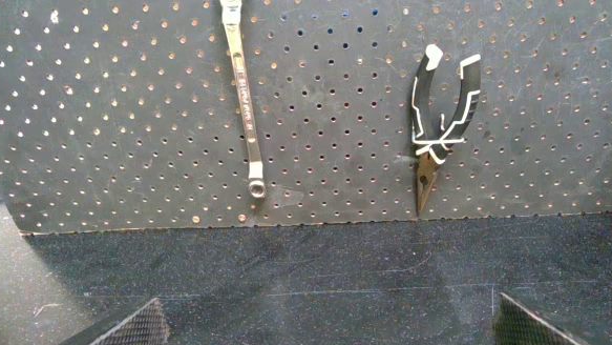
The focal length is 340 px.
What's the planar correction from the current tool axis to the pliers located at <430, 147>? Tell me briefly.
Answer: Move 85 mm to the right and 29 mm down.
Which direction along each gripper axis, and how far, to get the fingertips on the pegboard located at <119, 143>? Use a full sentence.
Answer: You'd move 218 mm to the left, 35 mm down and 240 mm forward.
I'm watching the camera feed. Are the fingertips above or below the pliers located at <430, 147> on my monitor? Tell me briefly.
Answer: In the photo, the fingertips are below the pliers located at <430, 147>.
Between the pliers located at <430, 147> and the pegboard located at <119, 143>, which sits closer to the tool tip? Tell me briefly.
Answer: The pliers.
